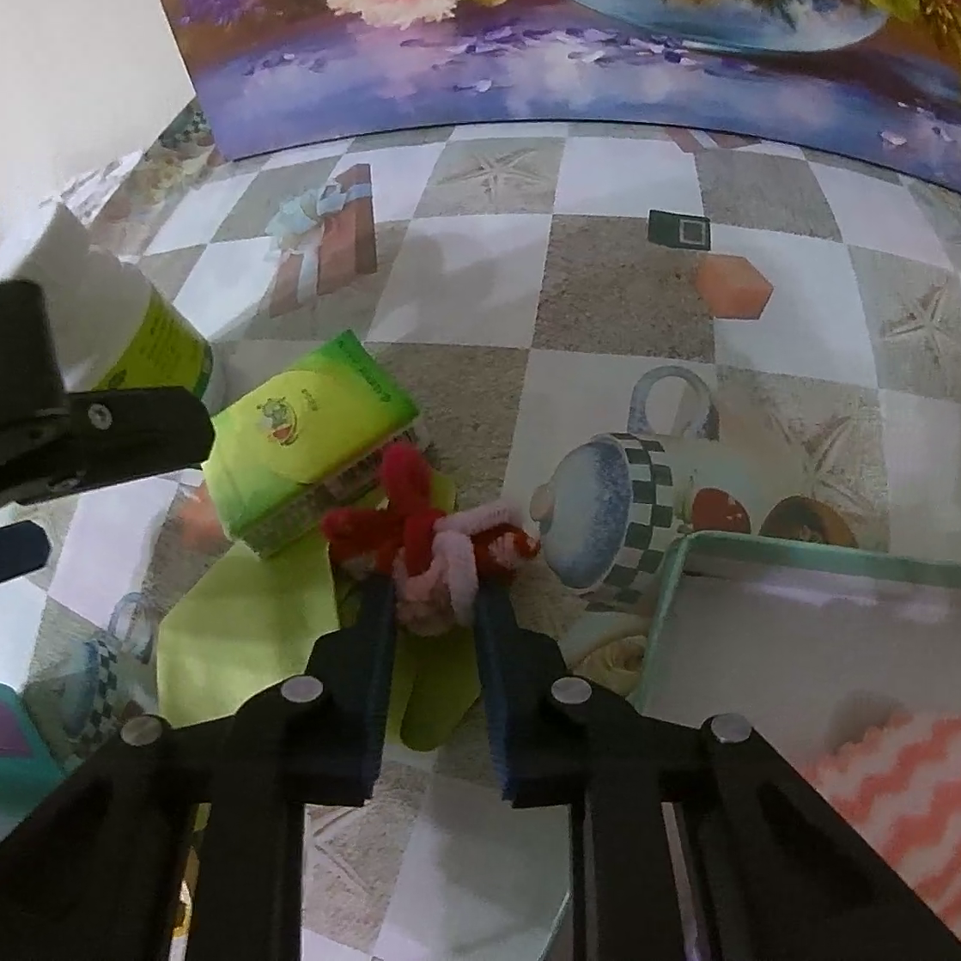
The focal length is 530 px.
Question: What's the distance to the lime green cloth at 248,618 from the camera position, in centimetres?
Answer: Depth: 14.9 centimetres.

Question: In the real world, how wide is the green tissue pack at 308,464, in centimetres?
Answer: The green tissue pack at 308,464: about 6.3 centimetres.

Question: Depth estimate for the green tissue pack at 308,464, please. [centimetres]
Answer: Approximately 14.0 centimetres.

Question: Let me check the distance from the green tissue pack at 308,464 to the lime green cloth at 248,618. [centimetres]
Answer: My estimate is 5.3 centimetres.

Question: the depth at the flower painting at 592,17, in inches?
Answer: Looks like 6.9 inches.

